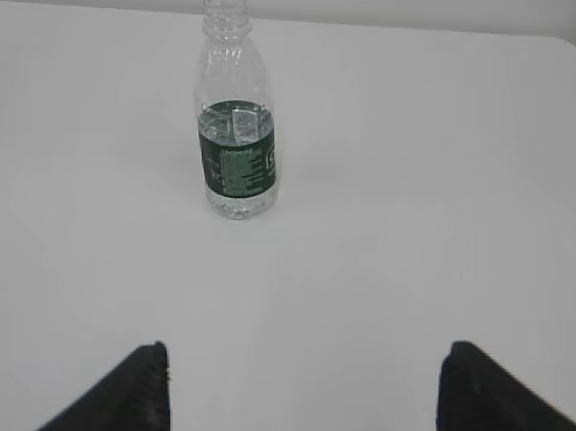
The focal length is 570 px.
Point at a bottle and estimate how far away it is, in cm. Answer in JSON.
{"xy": [231, 85], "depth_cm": 40.2}
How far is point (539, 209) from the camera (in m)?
0.49
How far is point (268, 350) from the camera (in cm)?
38.7
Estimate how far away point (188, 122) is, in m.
0.56
